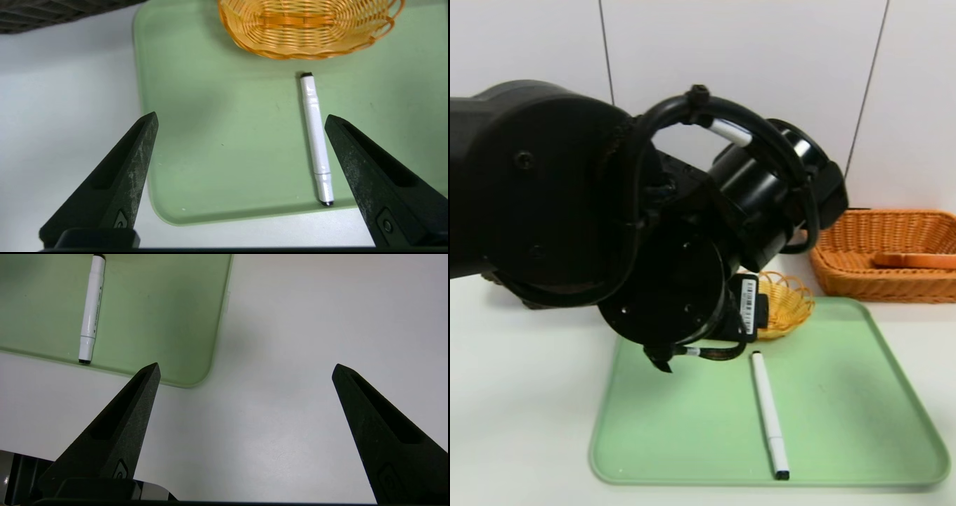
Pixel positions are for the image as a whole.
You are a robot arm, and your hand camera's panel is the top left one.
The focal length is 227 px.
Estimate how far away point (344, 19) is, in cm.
25.5
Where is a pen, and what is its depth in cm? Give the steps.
Pixel: (316, 140)
Endpoints: (305, 73), (328, 205)
Span in pixels = √((328 − 305)² + (205 − 73)²) = 134 px
Actual span ≈ 15.2 cm
Depth = focal length × actual span / span in pixels = 227 × 15.2 / 134 = 25.7 cm
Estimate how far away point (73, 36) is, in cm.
27.8
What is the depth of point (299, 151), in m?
0.267
